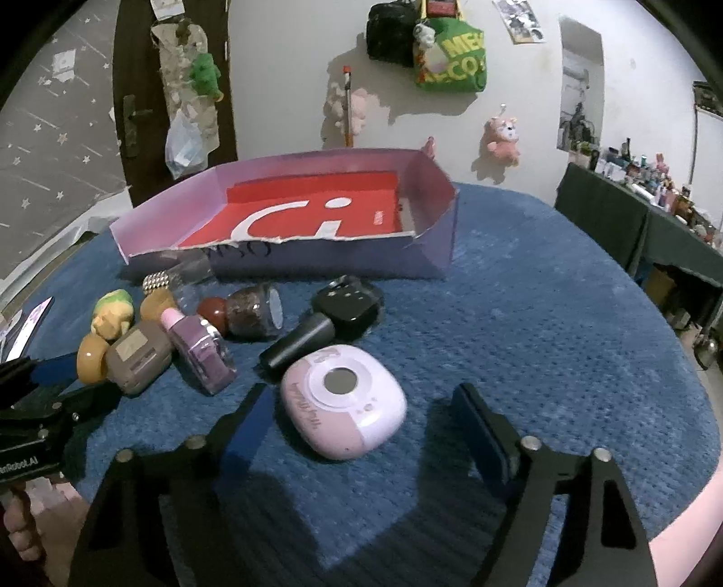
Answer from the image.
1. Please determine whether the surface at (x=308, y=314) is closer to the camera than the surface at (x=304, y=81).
yes
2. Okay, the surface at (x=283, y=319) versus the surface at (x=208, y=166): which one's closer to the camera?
the surface at (x=283, y=319)
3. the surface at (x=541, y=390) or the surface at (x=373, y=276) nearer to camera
the surface at (x=541, y=390)
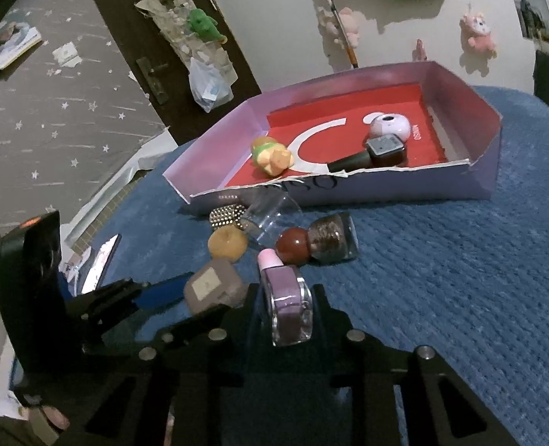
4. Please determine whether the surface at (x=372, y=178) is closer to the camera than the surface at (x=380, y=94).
yes
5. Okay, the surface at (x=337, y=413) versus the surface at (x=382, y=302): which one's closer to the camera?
the surface at (x=337, y=413)
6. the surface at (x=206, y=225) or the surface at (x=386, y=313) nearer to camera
the surface at (x=386, y=313)
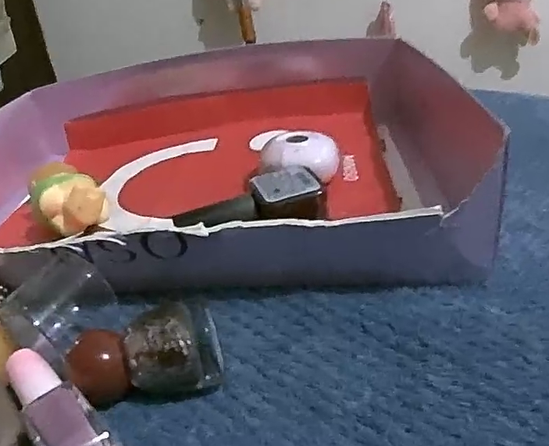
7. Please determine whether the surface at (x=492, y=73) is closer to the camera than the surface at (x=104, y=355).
no
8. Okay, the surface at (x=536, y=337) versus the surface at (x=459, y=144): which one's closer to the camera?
the surface at (x=536, y=337)
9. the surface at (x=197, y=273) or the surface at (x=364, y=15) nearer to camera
the surface at (x=197, y=273)
